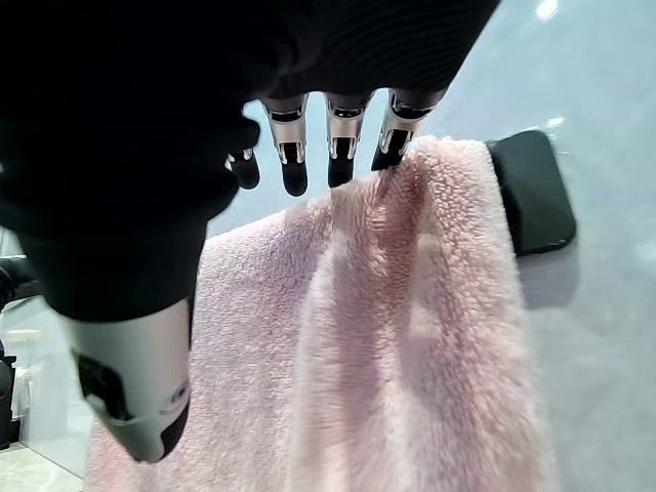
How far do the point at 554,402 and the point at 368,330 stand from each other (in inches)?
4.20

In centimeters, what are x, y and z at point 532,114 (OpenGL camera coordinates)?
(14.2, 9.5, -20.9)

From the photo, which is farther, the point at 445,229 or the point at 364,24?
the point at 445,229

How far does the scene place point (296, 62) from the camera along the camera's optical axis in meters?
0.067

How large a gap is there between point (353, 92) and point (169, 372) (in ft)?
0.298

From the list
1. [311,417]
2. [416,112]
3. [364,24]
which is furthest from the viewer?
[311,417]

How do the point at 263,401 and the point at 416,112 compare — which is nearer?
the point at 416,112

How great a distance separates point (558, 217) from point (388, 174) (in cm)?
10.0

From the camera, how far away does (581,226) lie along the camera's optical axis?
180 mm

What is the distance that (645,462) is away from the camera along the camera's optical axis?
0.147m

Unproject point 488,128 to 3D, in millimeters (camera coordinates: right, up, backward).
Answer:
(122, 92, -225)

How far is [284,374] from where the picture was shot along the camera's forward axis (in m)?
0.203

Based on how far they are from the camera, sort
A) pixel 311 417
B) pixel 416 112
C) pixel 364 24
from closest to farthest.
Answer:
pixel 364 24 < pixel 416 112 < pixel 311 417

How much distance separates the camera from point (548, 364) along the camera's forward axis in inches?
7.01

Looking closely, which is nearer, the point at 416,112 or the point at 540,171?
the point at 416,112

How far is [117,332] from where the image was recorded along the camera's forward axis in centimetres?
6.1

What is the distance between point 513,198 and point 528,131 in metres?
0.048

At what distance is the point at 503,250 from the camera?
0.482ft

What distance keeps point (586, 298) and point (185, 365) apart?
20.2 centimetres

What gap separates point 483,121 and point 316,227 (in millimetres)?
144

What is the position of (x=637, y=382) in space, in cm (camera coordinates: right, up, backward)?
(15.8, -5.9, -15.5)

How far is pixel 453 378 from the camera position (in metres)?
0.137

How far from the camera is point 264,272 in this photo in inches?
8.75
